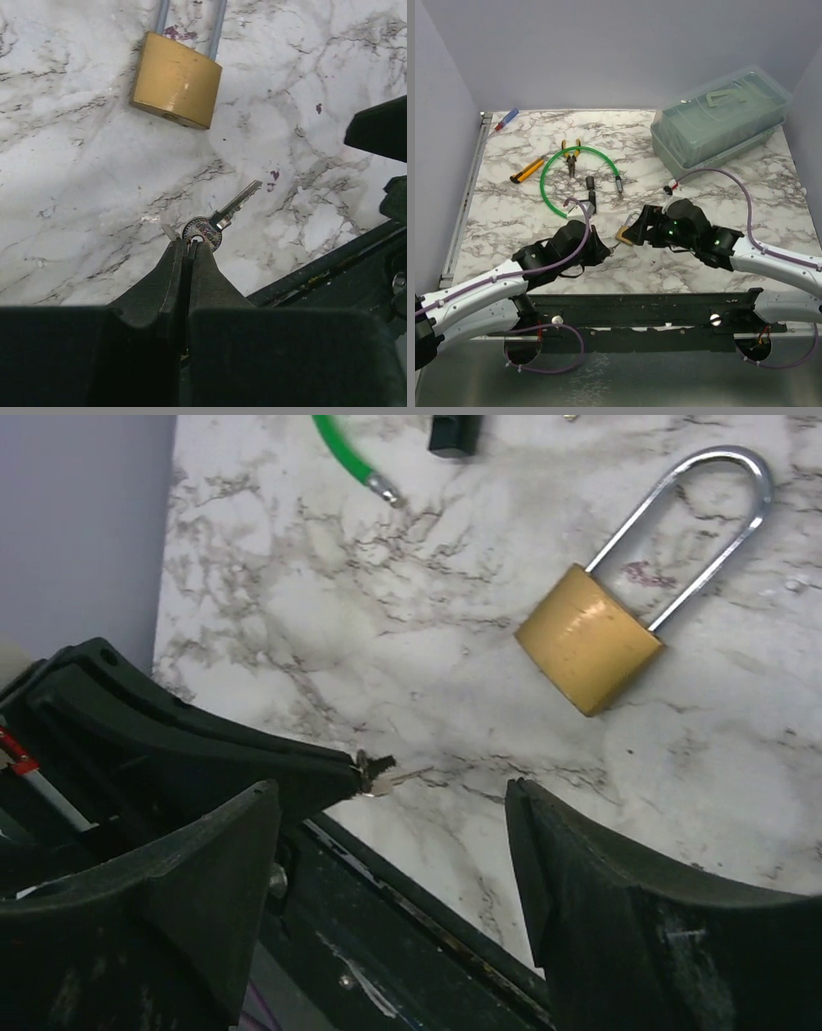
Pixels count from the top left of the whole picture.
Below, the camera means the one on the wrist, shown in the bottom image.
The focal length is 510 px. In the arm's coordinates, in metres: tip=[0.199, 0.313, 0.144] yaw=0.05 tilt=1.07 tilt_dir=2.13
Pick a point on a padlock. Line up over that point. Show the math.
Padlock: pixel (588, 644)
Where the gripper would land: (583, 764)
Error right in the picture: about 0.012 m
Error up in the picture: about 0.055 m
Picture right, in the arm's axes = (cos(yaw), sin(yaw)) = (cos(0.05), sin(0.05)) = (0.999, 0.050)
Picture up, in the arm's axes = (-sin(yaw), cos(yaw)) = (-0.050, 0.999)
Move = error right * picture right + error up * picture up = 0.012 * (0.999, 0.050) + 0.055 * (-0.050, 0.999) = (0.009, 0.056) m
Target = tip + move = (0.199, 0.313) + (0.009, 0.056) = (0.208, 0.369) m
Length of the move = sqrt(0.009^2 + 0.056^2) = 0.057 m
Lined up before moving (within 0.02 m)? 0.057 >= 0.02, so no
